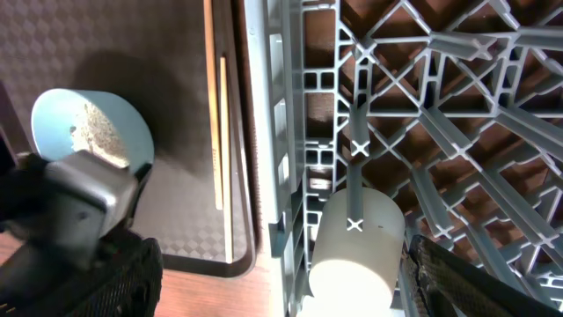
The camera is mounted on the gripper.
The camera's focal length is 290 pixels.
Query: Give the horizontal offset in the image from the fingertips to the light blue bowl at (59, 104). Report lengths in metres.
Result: 0.215 left
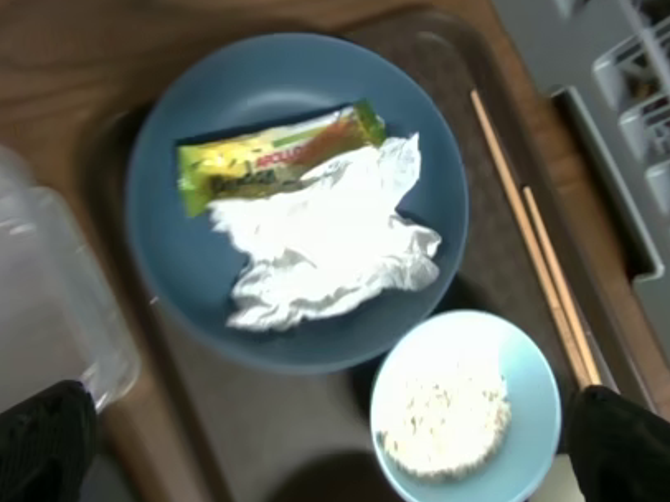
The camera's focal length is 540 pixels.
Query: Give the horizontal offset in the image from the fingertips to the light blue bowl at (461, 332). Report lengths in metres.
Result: 0.083 right
